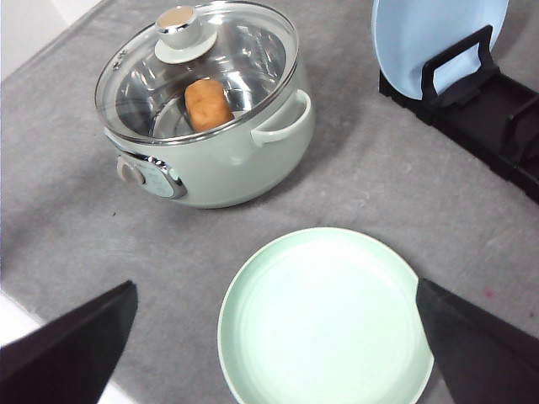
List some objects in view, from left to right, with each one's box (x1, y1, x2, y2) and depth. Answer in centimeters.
- glass pot lid: [95, 1, 299, 144], 49.4 cm
- orange bread roll: [184, 79, 233, 132], 45.7 cm
- light green plate: [217, 228, 433, 404], 37.7 cm
- light blue plate: [371, 0, 509, 99], 46.7 cm
- black dish rack: [379, 25, 539, 203], 47.2 cm

